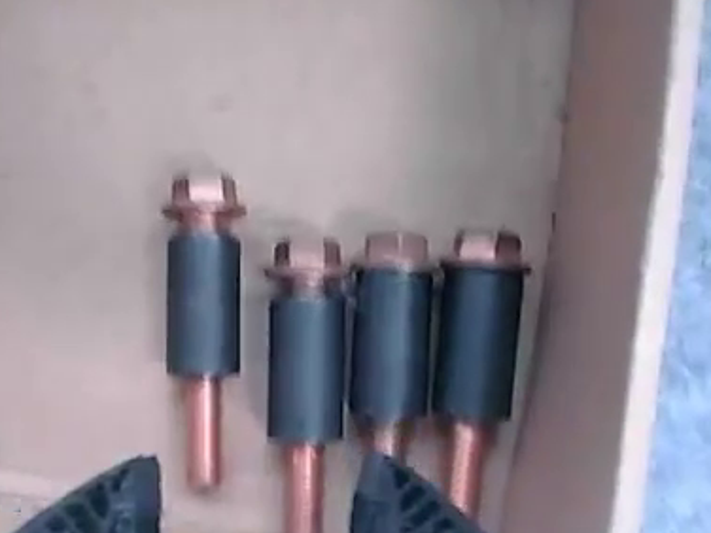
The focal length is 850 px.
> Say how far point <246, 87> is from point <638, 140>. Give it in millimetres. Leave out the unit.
103
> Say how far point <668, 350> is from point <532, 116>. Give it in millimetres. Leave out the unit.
66
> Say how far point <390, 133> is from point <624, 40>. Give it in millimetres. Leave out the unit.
61
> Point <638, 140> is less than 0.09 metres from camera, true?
No.
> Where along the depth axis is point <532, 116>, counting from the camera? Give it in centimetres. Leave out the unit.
22.0
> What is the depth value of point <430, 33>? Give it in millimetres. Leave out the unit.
225
